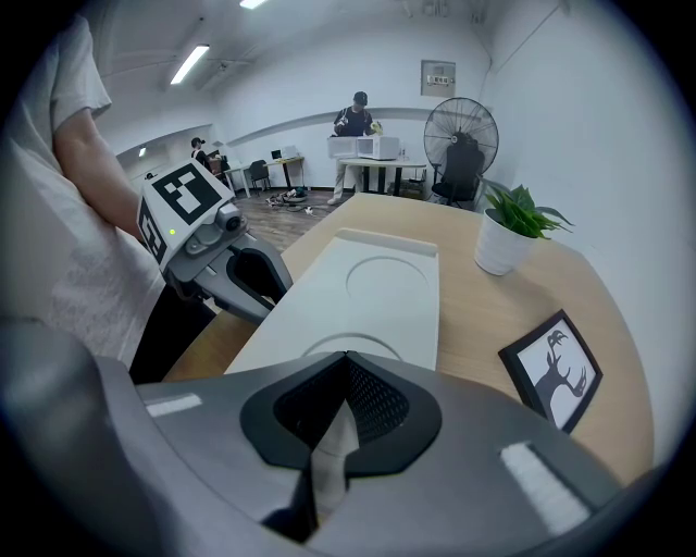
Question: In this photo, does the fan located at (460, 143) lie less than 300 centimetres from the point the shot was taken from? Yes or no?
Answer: Yes.

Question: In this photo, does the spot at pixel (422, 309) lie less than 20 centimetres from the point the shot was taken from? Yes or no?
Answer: Yes.

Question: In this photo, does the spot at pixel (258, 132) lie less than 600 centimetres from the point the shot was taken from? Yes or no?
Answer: Yes.

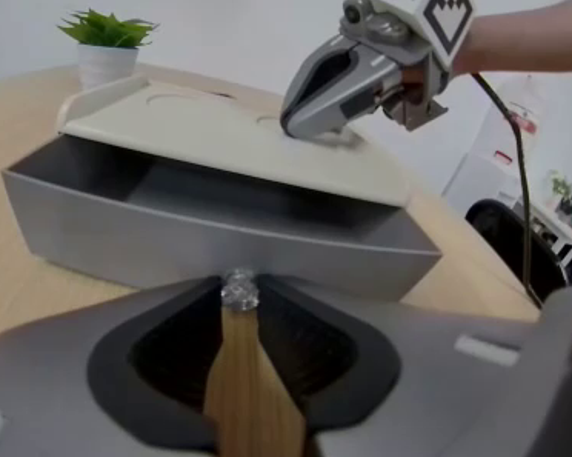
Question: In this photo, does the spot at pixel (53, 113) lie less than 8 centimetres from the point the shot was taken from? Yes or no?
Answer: No.

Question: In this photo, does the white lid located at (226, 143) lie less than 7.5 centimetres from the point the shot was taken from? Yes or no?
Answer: No.

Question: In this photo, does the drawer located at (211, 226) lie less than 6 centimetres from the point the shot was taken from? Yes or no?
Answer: No.

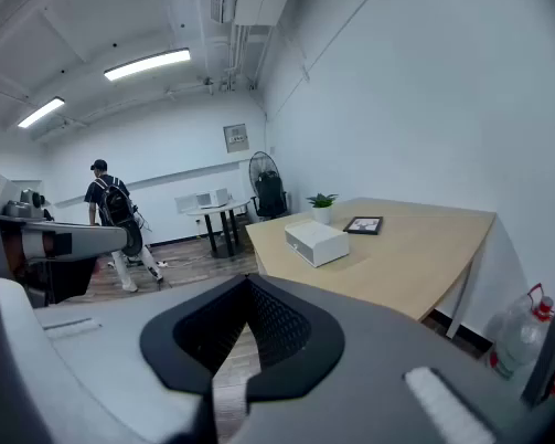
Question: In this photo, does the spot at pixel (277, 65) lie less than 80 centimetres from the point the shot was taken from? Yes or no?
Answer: No.

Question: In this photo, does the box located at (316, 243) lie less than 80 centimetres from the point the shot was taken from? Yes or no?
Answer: Yes.

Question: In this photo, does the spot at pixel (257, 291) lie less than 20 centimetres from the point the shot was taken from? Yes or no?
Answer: Yes.

